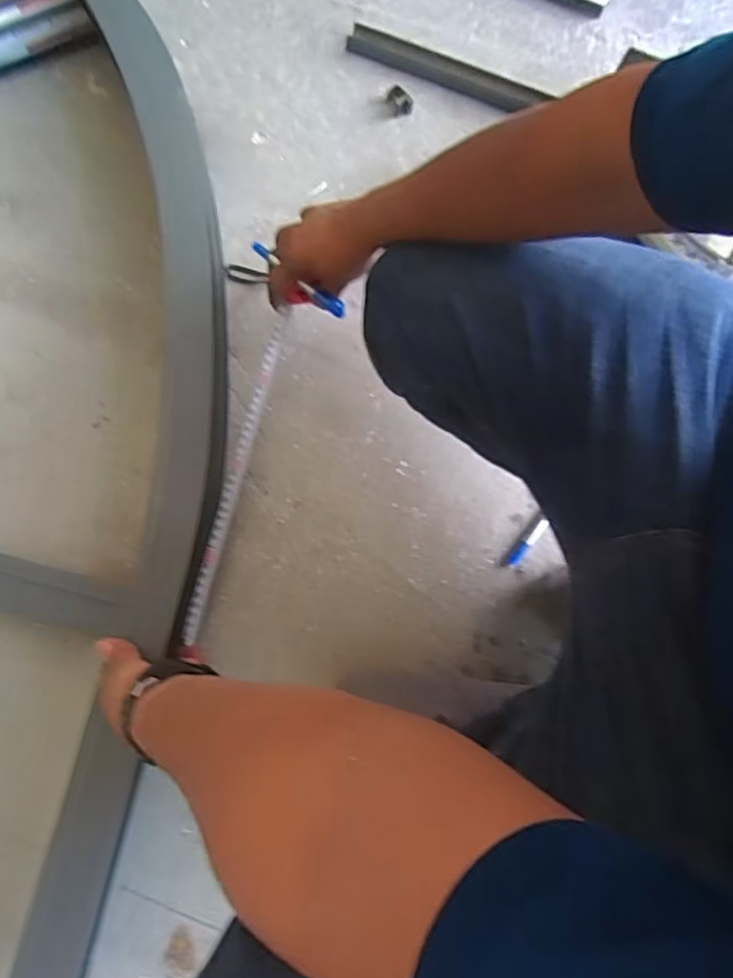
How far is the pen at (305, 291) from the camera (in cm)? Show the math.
Opposite edges: (251, 247), (345, 313)
True span across the view ≈ 12.3 cm
Span in the image = √((345 − 251)² + (313 − 247)²) = 115 px
Focal length ≈ 620 px
Distance from the camera = focal length × true span / span in the image = 620 × 12.3 / 115 = 66.3 cm
